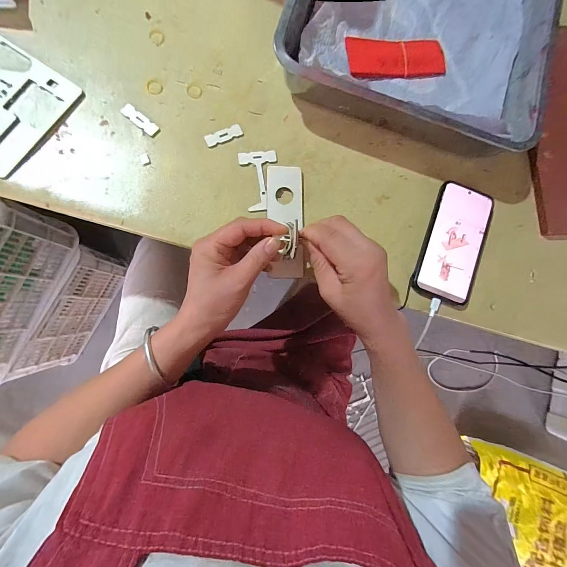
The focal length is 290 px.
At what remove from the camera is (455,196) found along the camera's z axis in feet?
1.283

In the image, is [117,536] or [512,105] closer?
[117,536]

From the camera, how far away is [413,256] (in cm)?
39.0

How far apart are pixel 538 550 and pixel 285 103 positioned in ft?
5.387

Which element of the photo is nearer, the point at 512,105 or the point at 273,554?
the point at 273,554

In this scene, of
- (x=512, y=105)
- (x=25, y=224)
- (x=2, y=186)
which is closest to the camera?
(x=2, y=186)

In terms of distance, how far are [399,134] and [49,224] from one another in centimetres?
73.7

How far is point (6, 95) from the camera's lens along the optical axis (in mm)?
348

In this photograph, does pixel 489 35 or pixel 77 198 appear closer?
pixel 77 198

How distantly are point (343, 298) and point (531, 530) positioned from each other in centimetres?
141.7

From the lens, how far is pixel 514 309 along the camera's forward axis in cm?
39.8

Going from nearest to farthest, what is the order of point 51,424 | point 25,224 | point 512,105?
point 51,424 → point 512,105 → point 25,224

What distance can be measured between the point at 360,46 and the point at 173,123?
0.280 m

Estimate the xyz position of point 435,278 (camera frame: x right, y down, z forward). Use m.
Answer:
(0.204, -0.006, 0.385)

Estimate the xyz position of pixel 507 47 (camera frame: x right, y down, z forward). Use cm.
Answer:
(32.3, -33.9, 41.3)

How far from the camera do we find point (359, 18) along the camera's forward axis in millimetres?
408

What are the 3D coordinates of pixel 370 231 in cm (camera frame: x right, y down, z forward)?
(11.8, -7.1, 39.0)

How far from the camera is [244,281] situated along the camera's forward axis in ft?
0.934

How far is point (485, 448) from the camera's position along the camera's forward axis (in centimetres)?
104.3

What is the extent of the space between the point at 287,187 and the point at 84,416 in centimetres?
33.2

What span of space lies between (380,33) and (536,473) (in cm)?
150.4

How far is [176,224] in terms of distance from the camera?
1.163 ft

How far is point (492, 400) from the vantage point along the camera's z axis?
1.178 m
